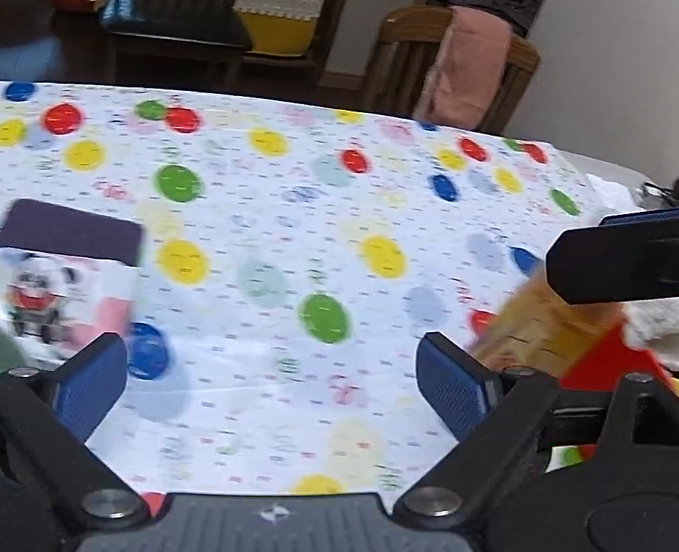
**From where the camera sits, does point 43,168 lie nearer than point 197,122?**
Yes.

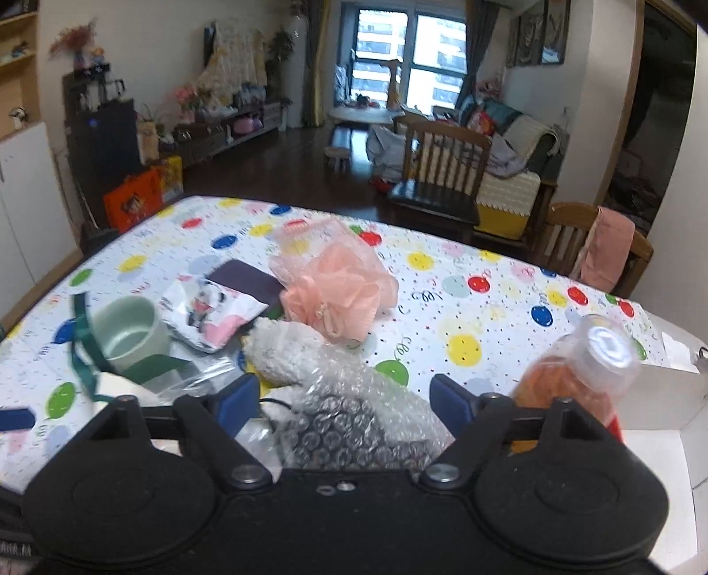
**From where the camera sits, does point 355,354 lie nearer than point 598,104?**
Yes.

